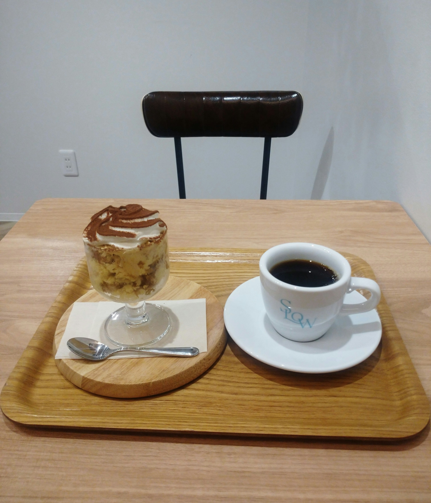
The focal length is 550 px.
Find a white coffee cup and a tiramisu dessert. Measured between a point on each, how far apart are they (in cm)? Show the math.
White coffee cup: at (307, 300), depth ≈ 47.5 cm
Tiramisu dessert: at (126, 252), depth ≈ 48.1 cm
Difference in the image plane ≈ 16.2 cm
Depth difference = 48.1 - 47.5 = 0.6 cm
Distance = √(difference in the image plane² + depth difference²) = √(16.2² + 0.6²) = 16.2 cm
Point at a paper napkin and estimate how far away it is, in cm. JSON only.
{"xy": [174, 338], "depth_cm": 52.3}
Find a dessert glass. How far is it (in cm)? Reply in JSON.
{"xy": [131, 287], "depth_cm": 50.3}
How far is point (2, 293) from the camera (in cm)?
60.5
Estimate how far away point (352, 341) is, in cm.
50.3
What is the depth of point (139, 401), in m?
0.466
